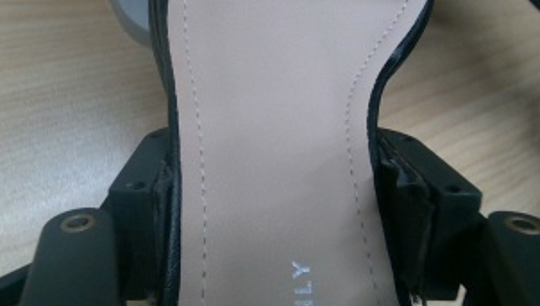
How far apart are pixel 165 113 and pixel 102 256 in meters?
0.112

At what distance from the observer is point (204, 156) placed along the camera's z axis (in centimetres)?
8.5

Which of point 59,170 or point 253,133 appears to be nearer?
point 253,133

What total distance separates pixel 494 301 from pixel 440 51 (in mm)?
203

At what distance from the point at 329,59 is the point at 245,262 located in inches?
2.03

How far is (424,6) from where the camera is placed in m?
0.102

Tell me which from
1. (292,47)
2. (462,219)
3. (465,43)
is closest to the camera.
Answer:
(462,219)

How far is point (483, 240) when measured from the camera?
73mm

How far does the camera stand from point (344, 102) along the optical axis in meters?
0.092

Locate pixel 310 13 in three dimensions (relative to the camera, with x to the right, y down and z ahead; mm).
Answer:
(10, -35, 98)

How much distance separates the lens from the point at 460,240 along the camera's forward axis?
2.98 inches

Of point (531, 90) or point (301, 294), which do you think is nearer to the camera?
point (301, 294)

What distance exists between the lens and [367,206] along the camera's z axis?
0.278 feet

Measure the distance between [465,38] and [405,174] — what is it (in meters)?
0.208

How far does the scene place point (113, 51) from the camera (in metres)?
0.166

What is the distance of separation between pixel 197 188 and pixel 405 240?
0.045 meters

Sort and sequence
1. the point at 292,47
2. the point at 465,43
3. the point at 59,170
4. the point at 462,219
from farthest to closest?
the point at 465,43
the point at 59,170
the point at 292,47
the point at 462,219

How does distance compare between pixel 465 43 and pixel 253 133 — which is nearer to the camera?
pixel 253 133

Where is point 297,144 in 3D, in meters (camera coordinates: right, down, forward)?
(0.006, -0.002, 0.088)

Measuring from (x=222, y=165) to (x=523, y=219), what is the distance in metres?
0.059

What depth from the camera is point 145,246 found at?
0.075m

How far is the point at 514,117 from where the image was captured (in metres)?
0.248

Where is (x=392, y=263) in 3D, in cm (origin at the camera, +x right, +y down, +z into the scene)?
(2.5, 2.3, 8.1)
